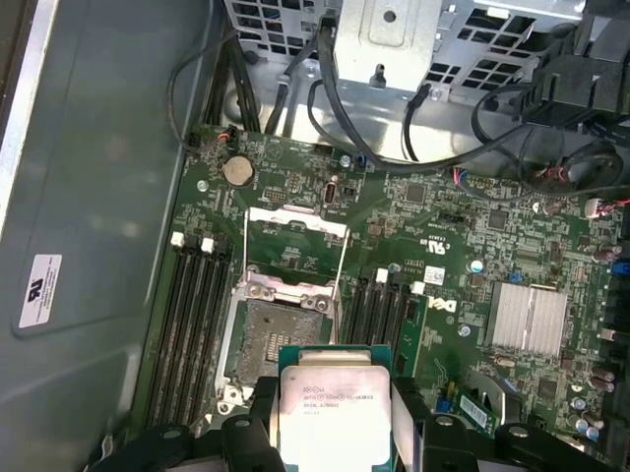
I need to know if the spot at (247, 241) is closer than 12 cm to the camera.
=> no
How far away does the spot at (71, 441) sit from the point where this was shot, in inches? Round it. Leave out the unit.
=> 8
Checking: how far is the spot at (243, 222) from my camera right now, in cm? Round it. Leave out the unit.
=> 27
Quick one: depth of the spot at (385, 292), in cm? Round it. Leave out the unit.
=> 26
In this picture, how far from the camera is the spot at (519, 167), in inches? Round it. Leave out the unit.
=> 10
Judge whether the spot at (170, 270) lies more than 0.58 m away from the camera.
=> no
